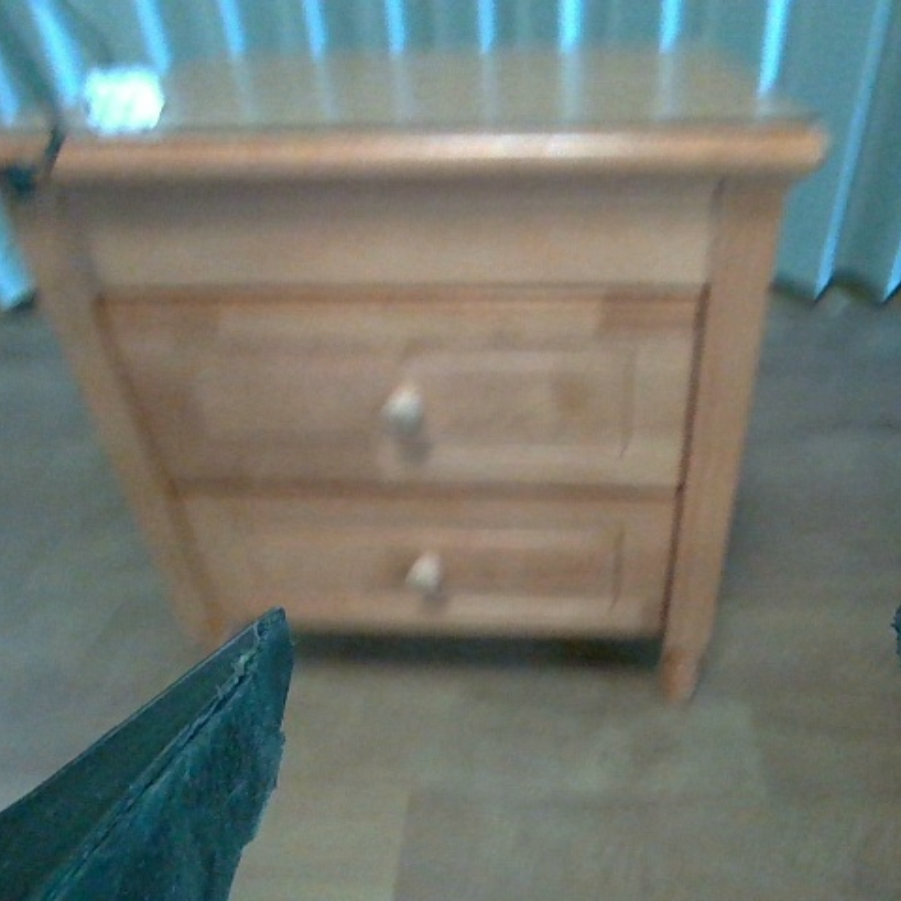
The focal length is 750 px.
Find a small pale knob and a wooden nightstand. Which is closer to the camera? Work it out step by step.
Small pale knob: pixel (427, 577), depth ~ 59.0 cm
Wooden nightstand: pixel (410, 320), depth ~ 47.1 cm
Depths: 47.1 < 59.0
Closer to the camera: wooden nightstand
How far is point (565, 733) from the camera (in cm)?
65.8
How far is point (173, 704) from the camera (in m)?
0.078
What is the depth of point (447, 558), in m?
0.590
